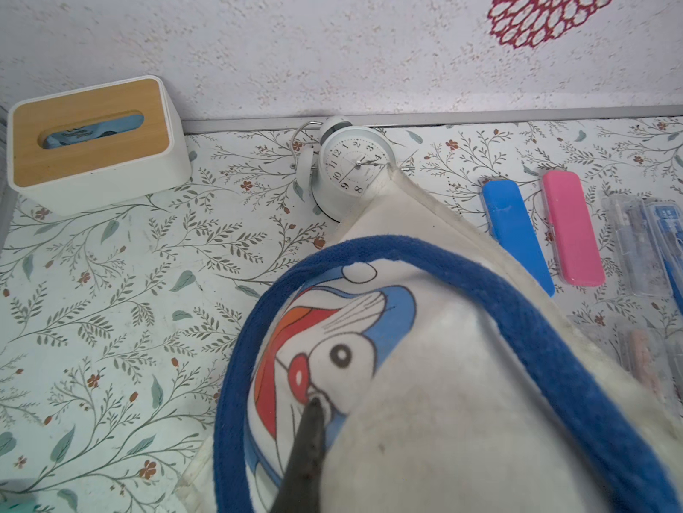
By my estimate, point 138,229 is 14.0 inches from the camera.
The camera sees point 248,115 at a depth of 17.2 inches.
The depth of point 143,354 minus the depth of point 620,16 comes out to -3.1 inches.
